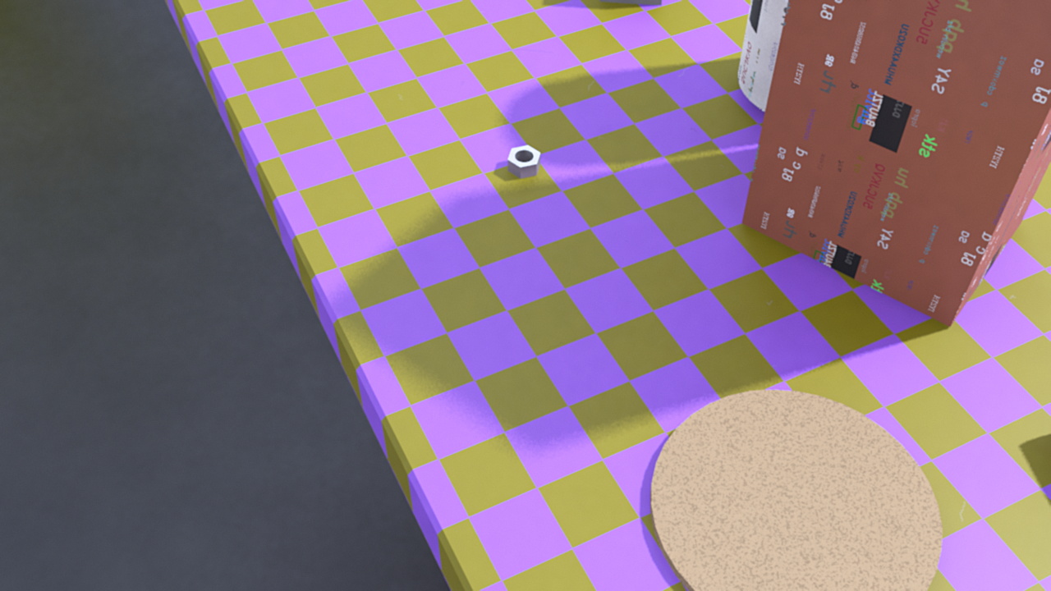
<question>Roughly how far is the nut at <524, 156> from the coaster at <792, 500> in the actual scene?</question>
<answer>It comes to 195 millimetres.</answer>
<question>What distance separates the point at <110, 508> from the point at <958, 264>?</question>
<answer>Roughly 1020 millimetres in a straight line.</answer>
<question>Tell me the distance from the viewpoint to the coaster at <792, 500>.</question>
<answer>Somewhere near 355 millimetres.</answer>
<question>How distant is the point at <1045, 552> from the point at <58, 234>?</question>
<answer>Estimated: 1374 millimetres.</answer>
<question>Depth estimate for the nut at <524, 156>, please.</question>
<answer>471 millimetres from the camera.</answer>
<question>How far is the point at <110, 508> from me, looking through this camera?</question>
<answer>Its depth is about 1170 millimetres.</answer>
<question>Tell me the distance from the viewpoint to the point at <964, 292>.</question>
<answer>395 millimetres.</answer>
